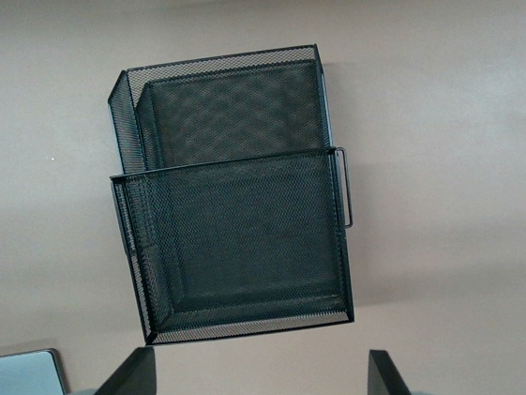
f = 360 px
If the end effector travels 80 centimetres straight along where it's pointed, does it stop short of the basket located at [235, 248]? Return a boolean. false
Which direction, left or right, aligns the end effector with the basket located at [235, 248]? left
